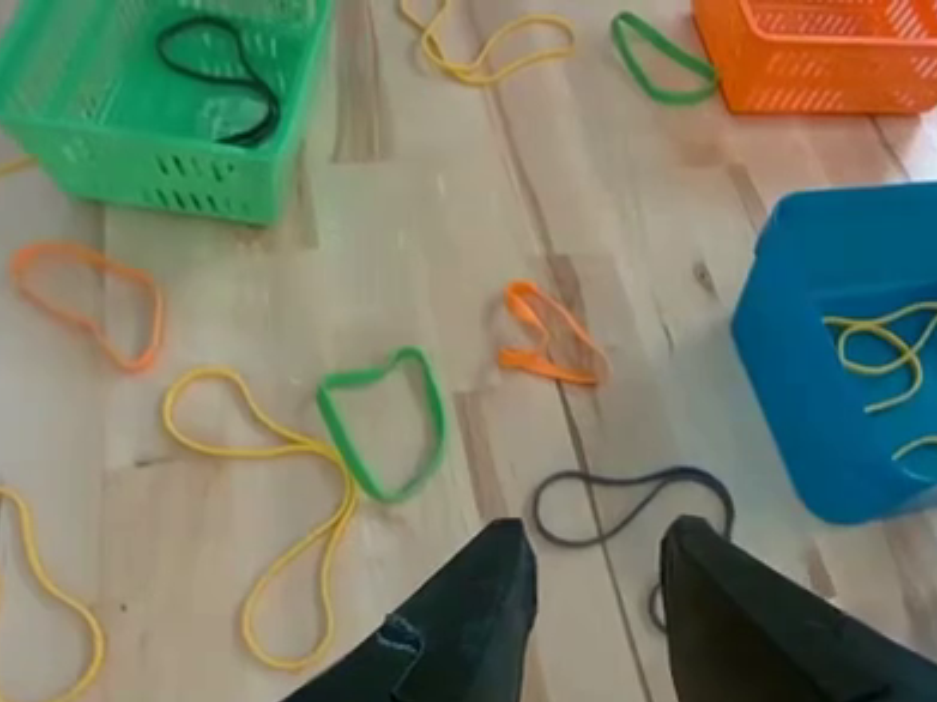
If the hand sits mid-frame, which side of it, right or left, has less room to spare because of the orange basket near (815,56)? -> Right.
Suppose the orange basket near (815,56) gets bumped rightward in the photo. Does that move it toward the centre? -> No.
